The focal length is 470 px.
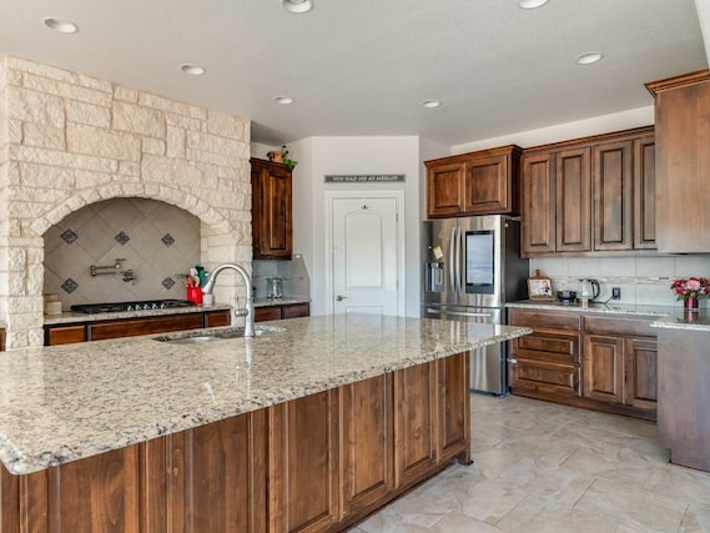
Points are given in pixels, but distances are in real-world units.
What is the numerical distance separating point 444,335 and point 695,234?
1.81 meters

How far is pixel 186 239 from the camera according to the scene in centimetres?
468

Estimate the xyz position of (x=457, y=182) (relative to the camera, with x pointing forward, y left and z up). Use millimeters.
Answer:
(4829, -1059, 865)

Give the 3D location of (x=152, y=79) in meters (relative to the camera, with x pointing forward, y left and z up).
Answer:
(3.47, 1.49, 1.38)

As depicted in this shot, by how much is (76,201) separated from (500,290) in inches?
142

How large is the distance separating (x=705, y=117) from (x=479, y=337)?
203 cm

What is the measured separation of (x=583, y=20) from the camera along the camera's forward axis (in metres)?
2.63

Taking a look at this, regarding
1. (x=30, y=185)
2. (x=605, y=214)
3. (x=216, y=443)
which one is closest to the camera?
(x=216, y=443)

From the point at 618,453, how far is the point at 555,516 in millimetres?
1072

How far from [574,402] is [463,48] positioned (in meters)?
3.05

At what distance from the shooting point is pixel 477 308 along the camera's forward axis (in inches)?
179

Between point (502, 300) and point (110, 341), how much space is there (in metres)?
3.34

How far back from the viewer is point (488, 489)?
2579mm

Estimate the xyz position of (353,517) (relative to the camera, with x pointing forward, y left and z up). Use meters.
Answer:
(2.19, 0.01, -1.17)

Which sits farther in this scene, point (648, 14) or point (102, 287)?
point (102, 287)

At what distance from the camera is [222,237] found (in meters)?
4.44

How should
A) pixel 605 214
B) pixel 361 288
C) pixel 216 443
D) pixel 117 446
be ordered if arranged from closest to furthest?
1. pixel 117 446
2. pixel 216 443
3. pixel 605 214
4. pixel 361 288

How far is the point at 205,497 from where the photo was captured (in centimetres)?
157

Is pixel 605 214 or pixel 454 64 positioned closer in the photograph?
pixel 454 64

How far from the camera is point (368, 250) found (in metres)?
5.05

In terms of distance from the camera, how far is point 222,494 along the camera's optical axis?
1621 millimetres

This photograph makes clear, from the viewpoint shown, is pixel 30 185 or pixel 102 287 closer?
pixel 30 185

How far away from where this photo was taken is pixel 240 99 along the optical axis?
3899 millimetres
